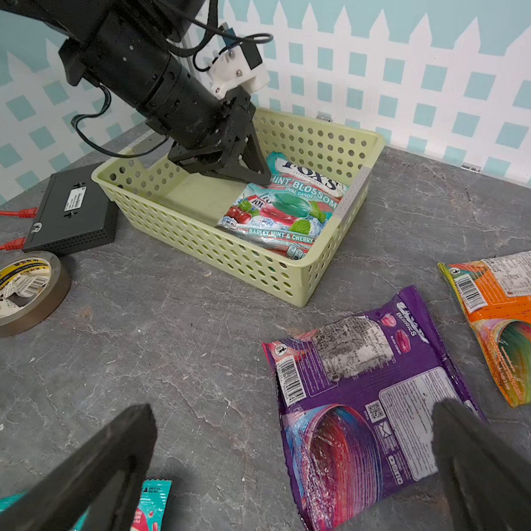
> From the camera's perspective, if the gripper moves sideways to knock the tape roll aside, is the gripper side farthest from the tape roll its right or left?
right
> Seen from the wrist camera, if the tape roll were carried over to a box held by the gripper, which way would the tape roll move, right or left?
right
> Pulling the pale yellow-green perforated plastic basket at pixel (161, 185) to centre it in the picture: is the trailing edge its right or left side?
left
